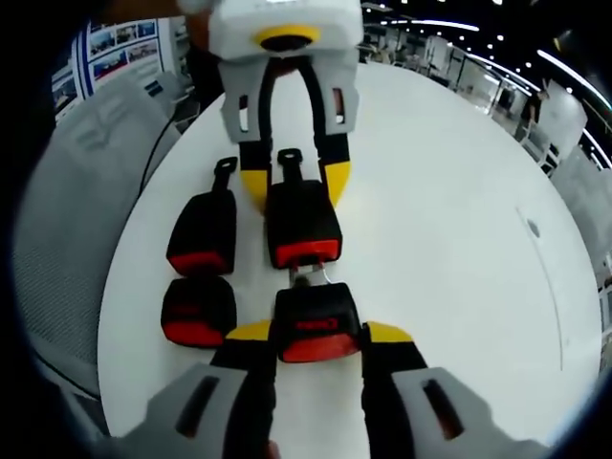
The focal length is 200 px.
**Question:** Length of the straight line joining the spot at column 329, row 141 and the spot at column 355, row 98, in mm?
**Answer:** 38 mm

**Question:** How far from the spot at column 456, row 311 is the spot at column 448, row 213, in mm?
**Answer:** 110 mm

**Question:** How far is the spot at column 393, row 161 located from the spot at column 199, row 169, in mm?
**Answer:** 249 mm

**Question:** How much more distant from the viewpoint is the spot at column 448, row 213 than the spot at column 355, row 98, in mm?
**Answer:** 71 mm

